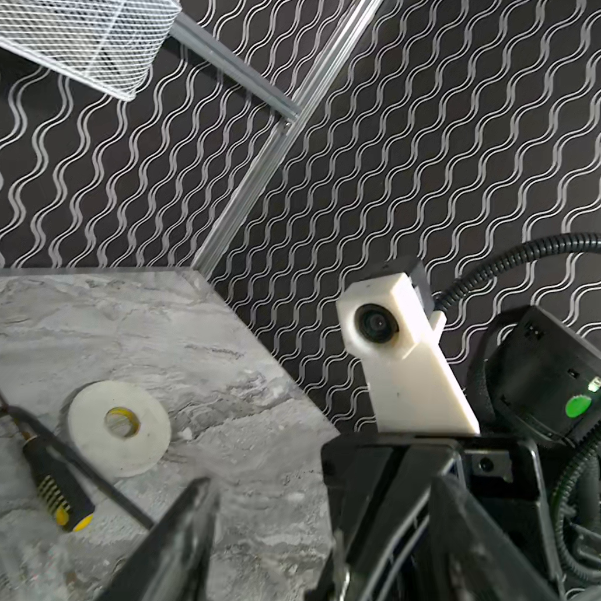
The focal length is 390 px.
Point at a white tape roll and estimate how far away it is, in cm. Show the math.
Location: (120, 429)
Edge pixels: (82, 390), (155, 463)
Apparent size = √((155 - 82)² + (463 - 390)²) = 103 px
Actual size ≈ 11.9 cm
Depth = focal length × actual size / apparent size = 390 × 11.9 / 103 = 45.1 cm
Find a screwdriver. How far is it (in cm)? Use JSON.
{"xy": [65, 499], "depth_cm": 35.5}
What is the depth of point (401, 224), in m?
0.738
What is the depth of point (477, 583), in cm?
7.2
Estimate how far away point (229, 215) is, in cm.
89.7
